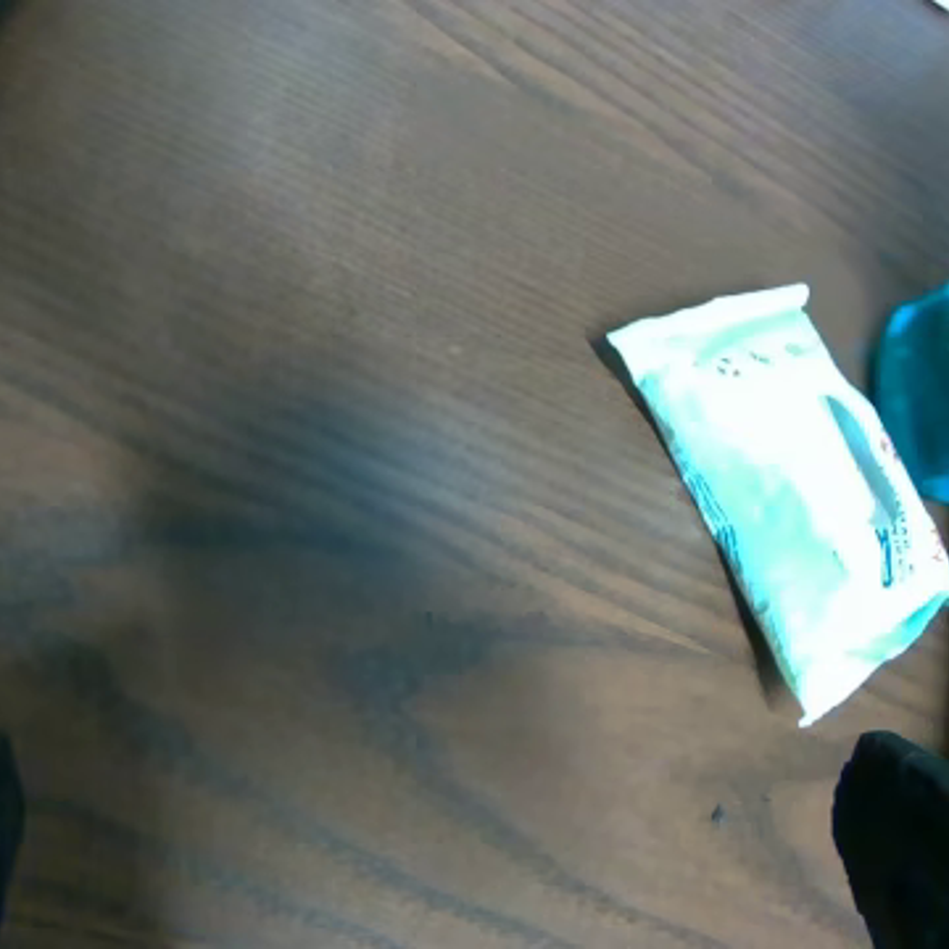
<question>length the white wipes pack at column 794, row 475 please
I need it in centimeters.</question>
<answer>Roughly 11.5 centimeters at its longest.</answer>
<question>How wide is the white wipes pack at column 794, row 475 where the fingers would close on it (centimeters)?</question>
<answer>It measures about 5.7 centimeters.</answer>
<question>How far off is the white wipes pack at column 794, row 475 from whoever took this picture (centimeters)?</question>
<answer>The white wipes pack at column 794, row 475 sits about 23.6 centimeters away.</answer>
